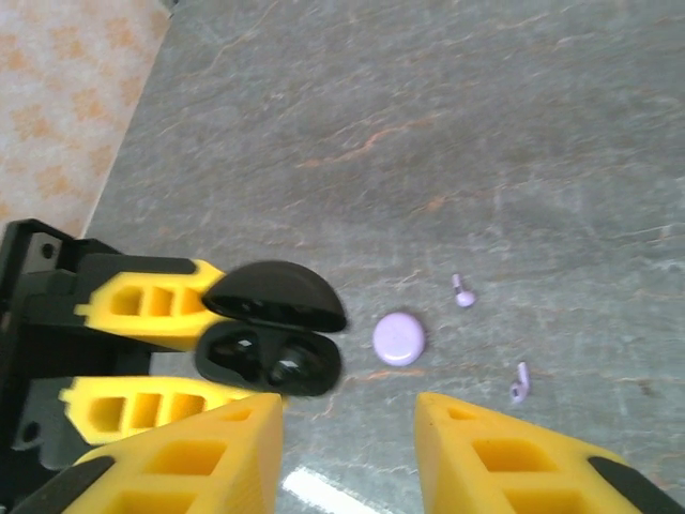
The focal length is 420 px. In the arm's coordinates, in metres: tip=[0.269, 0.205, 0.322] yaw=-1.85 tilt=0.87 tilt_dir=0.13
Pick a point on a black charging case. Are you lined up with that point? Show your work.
Black charging case: pixel (270, 353)
Where the gripper would land if lowered vertically: (500, 397)
Offset right in the picture ≈ -0.037 m
Offset up in the picture ≈ 0.015 m
Picture right, in the arm's axes = (cos(yaw), sin(yaw)) = (cos(-1.85), sin(-1.85)) = (-0.276, -0.961)
Picture up, in the arm's axes = (-sin(yaw), cos(yaw)) = (0.961, -0.276)
Move = offset right · picture right + offset up · picture up = -0.037 · (-0.276, -0.961) + 0.015 · (0.961, -0.276) = (0.025, 0.031) m
Target = tip + move = (0.269, 0.205) + (0.025, 0.031) = (0.294, 0.236) m
Length of the move = √(0.025² + 0.031²) = 0.040 m
Lined up (within 0.02 m)? 0.040 ≥ 0.02, so no
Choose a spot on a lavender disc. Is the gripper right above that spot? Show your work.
Lavender disc: pixel (398, 337)
Where the gripper would land if lowered vertically: (500, 397)
Offset right in the picture ≈ -0.082 m
Offset up in the picture ≈ 0.053 m
Picture right, in the arm's axes = (cos(yaw), sin(yaw)) = (cos(-1.85), sin(-1.85)) = (-0.276, -0.961)
Picture up, in the arm's axes = (-sin(yaw), cos(yaw)) = (0.961, -0.276)
Move = offset right · picture right + offset up · picture up = -0.082 · (-0.276, -0.961) + 0.053 · (0.961, -0.276) = (0.074, 0.064) m
Target = tip + move = (0.269, 0.205) + (0.074, 0.064) = (0.343, 0.269) m
Length of the move = √(0.074² + 0.064²) = 0.098 m
Lined up (within 0.02 m)? 0.098 ≥ 0.02, so no
